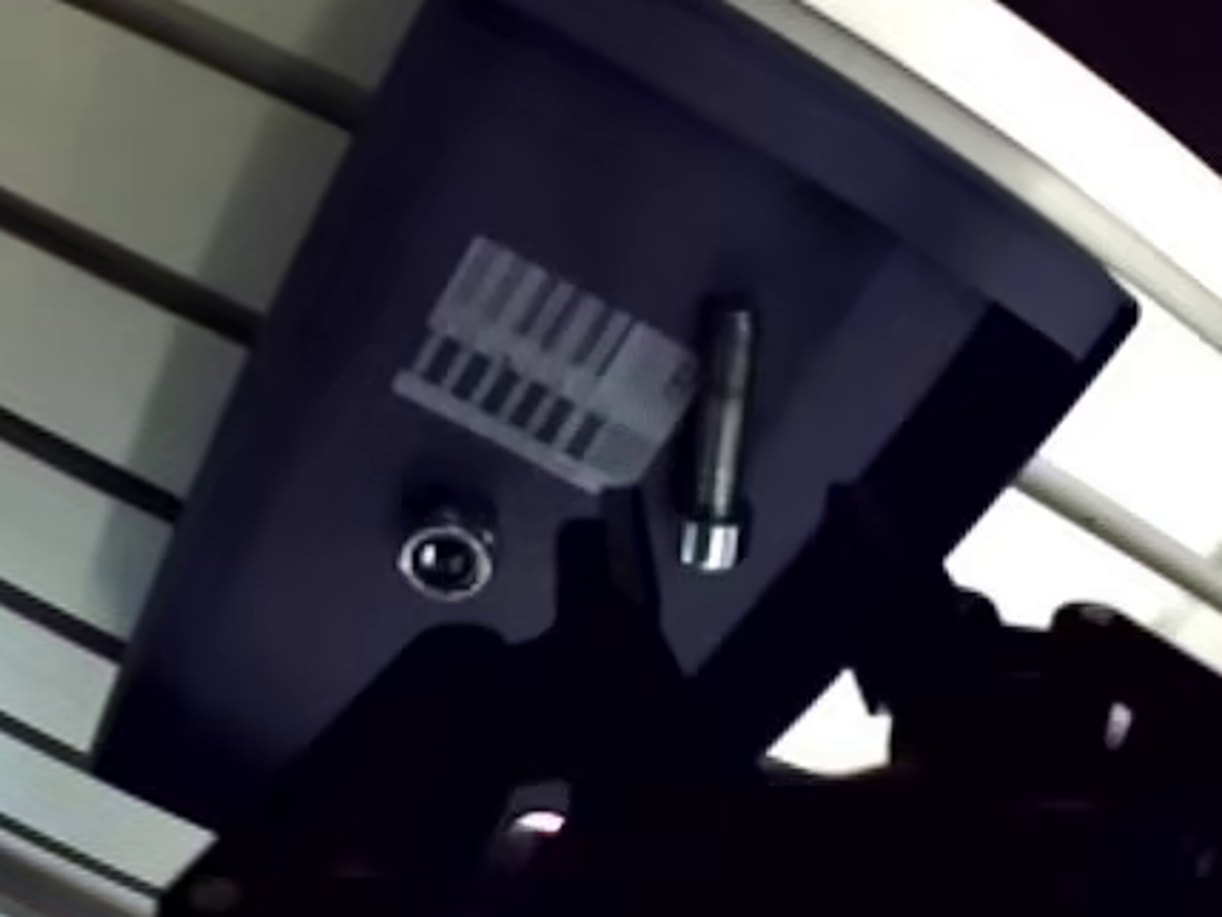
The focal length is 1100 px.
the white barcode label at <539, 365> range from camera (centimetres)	20.2
